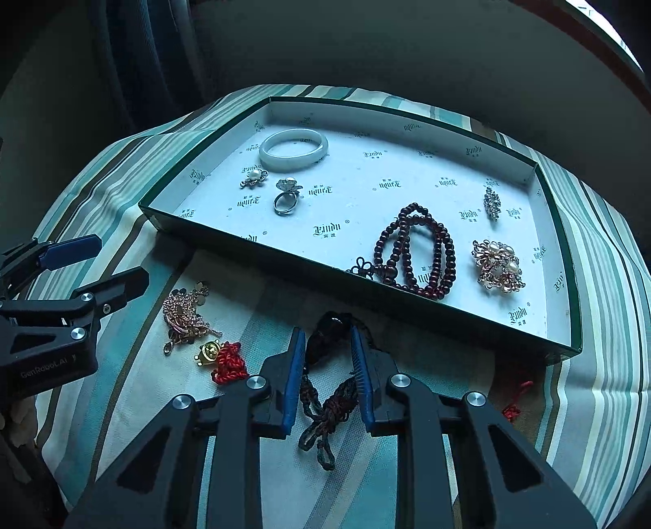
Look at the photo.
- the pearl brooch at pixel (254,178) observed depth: 199 mm.
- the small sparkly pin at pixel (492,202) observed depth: 178 mm.
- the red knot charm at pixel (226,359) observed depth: 118 mm.
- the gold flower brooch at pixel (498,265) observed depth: 142 mm.
